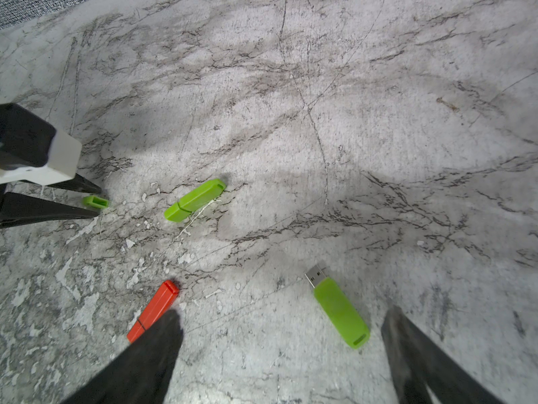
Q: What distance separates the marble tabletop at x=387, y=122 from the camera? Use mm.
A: It's 205mm away.
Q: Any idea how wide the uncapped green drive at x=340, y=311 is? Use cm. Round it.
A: roughly 2cm
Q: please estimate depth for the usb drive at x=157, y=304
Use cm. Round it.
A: It's 20cm away.
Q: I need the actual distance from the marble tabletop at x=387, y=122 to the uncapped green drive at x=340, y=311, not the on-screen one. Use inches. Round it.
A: Somewhere around 6in.
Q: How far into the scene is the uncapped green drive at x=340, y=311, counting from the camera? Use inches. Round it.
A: The camera is 6in from the uncapped green drive at x=340, y=311.
